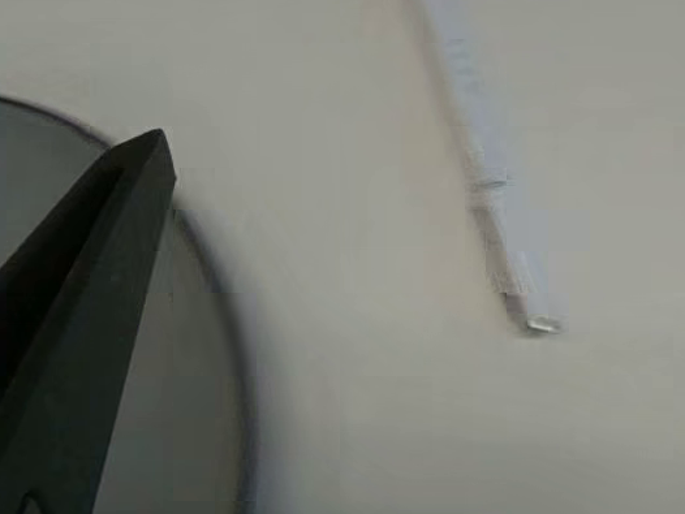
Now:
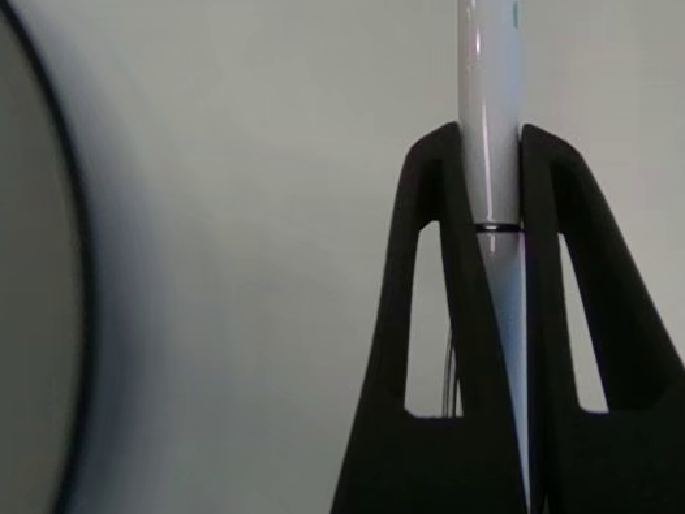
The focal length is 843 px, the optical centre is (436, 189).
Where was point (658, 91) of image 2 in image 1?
[526, 79]
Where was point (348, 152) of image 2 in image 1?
[348, 180]
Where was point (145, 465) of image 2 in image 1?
[287, 406]
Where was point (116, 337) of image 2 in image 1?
[243, 337]
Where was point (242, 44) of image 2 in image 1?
[261, 137]
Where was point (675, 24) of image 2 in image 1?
[523, 35]
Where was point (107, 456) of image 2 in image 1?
[262, 409]
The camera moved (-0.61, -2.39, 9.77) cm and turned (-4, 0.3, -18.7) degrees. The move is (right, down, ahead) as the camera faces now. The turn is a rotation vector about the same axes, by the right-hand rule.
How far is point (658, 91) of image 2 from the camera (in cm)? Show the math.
Same point in image 1: (526, 79)
Lens distortion: small
With the camera's turn undone = (526, 79) rotated by (4, -0.3, 18.7) degrees = (563, 54)
Disparity in x = 563 - 658 = -95 px
Pixels from centre = 563 - 436 = 127 px
Depth = (focal length * move right - pixels from centre * move ahead) / disparity = (843 * (-0.61) - 127 * 9.77) / (-95) = (-514.23 - 1240.79) / (-95) = -1755.02 / (-95) = 18.5 cm
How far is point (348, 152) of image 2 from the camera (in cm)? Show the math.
Same point in image 1: (348, 180)
Lens distortion: small
With the camera's turn undone = (348, 180) rotated by (4, -0.3, 18.7) degrees = (360, 93)
Disparity in y = 93 - 152 = -59 px
Pixels from centre = 93 - 189 = -96 px
Depth = (focal length * move down - pixels from centre * move ahead) / disparity = (843 * (-2.39) - (-96) * 9.77) / (-59) = (-2014.77 - (-937.92)) / (-59) = -1076.85 / (-59) = 18.3 cm
